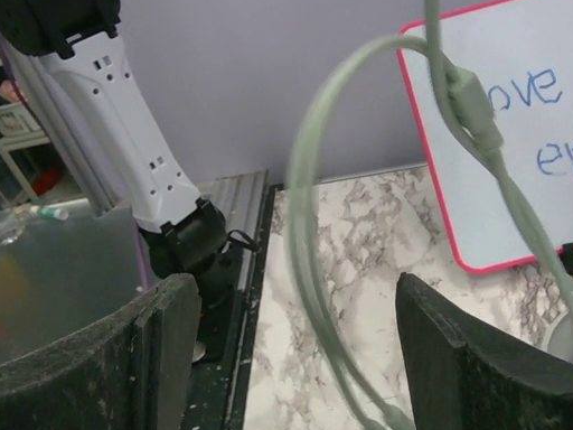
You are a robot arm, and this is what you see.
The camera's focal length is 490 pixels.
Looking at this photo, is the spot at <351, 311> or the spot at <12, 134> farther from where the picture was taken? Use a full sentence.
Comparing the spot at <351, 311> with the spot at <12, 134>, the object at greater depth is the spot at <12, 134>.
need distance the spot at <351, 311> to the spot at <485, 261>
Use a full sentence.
The 3D distance between the spot at <351, 311> and the spot at <485, 261> comes to 0.160 m.
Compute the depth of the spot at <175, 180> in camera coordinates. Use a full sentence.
Along the camera's viewing axis, the spot at <175, 180> is 0.515 m out.
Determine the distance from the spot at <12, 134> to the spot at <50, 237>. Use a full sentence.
In the real scene, the spot at <12, 134> and the spot at <50, 237> are separated by 1.907 m, point to point.
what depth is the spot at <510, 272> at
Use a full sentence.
From the lens, the spot at <510, 272> is about 0.543 m away.
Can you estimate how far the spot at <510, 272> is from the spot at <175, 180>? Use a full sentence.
The distance of the spot at <175, 180> from the spot at <510, 272> is about 0.388 m.
